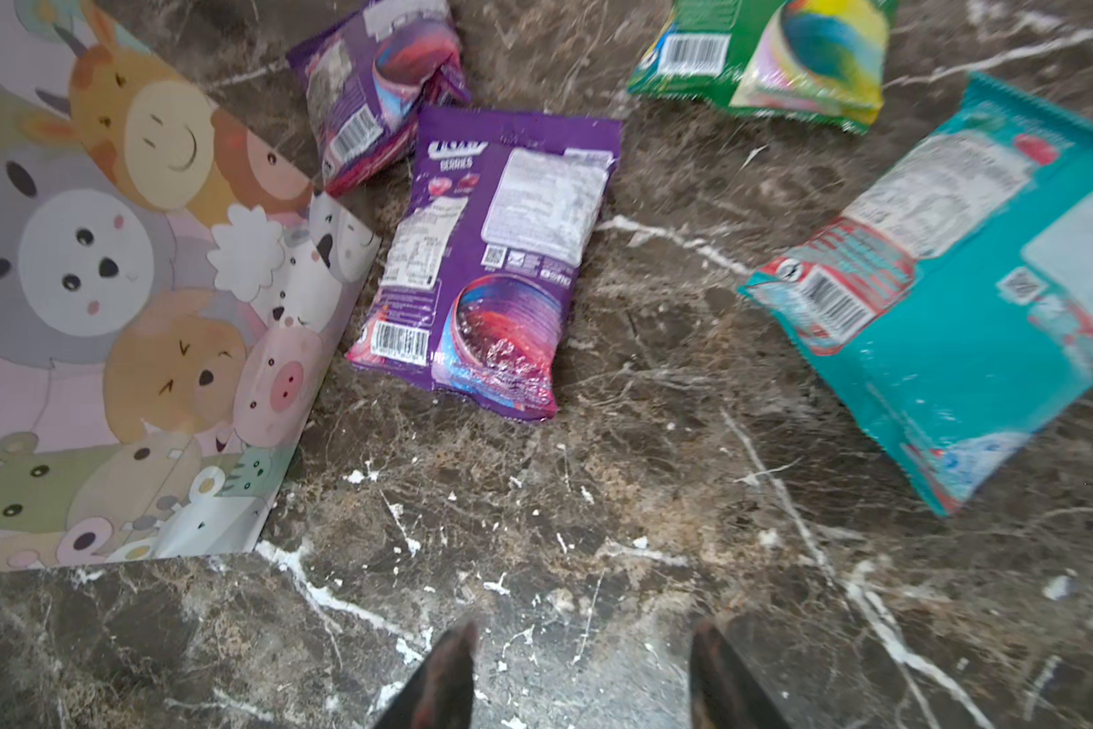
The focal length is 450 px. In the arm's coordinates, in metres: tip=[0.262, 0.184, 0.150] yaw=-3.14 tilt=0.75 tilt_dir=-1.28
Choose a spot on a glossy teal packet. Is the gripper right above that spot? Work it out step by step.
Glossy teal packet: at (1026, 253)
Spot straight below the gripper: (646, 571)
Error right in the image ≈ 0.164 m
Error up in the image ≈ 0.123 m
Image right, in the arm's axes = (cos(yaw), sin(yaw)) = (cos(-3.14), sin(-3.14)) = (-1.000, -0.002)
Image up, in the arm's axes = (-sin(yaw), cos(yaw)) = (0.002, -1.000)
Move = error right * image right + error up * image up = 0.164 * (-1.000, -0.002) + 0.123 * (0.002, -1.000) = (-0.164, -0.123) m
Target = tip + move = (0.262, 0.184) + (-0.164, -0.123) = (0.098, 0.061) m
Length of the move = sqrt((-0.164)^2 + (-0.123)^2) = 0.205 m
Lined up (within 0.02 m)? 0.205 >= 0.02, so no
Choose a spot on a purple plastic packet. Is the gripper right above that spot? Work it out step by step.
Purple plastic packet: at (468, 317)
Spot straight below the gripper: (646, 571)
Error right in the image ≈ -0.088 m
Error up in the image ≈ 0.123 m
Image right, in the arm's axes = (cos(yaw), sin(yaw)) = (cos(-3.14), sin(-3.14)) = (-1.000, -0.002)
Image up, in the arm's axes = (-sin(yaw), cos(yaw)) = (0.002, -1.000)
Move = error right * image right + error up * image up = -0.088 * (-1.000, -0.002) + 0.123 * (0.002, -1.000) = (0.088, -0.123) m
Target = tip + move = (0.262, 0.184) + (0.088, -0.123) = (0.350, 0.061) m
Length of the move = sqrt(0.088^2 + (-0.123)^2) = 0.151 m
Lined up (within 0.02 m)? 0.151 >= 0.02, so no
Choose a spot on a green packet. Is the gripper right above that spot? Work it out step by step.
Green packet: at (760, 56)
Spot straight below the gripper: (646, 571)
Error right in the image ≈ 0.072 m
Error up in the image ≈ 0.244 m
Image right, in the arm's axes = (cos(yaw), sin(yaw)) = (cos(-3.14), sin(-3.14)) = (-1.000, -0.002)
Image up, in the arm's axes = (-sin(yaw), cos(yaw)) = (0.002, -1.000)
Move = error right * image right + error up * image up = 0.072 * (-1.000, -0.002) + 0.244 * (0.002, -1.000) = (-0.072, -0.244) m
Target = tip + move = (0.262, 0.184) + (-0.072, -0.244) = (0.190, -0.060) m
Length of the move = sqrt((-0.072)^2 + (-0.244)^2) = 0.254 m
Lined up (within 0.02 m)? 0.254 >= 0.02, so no
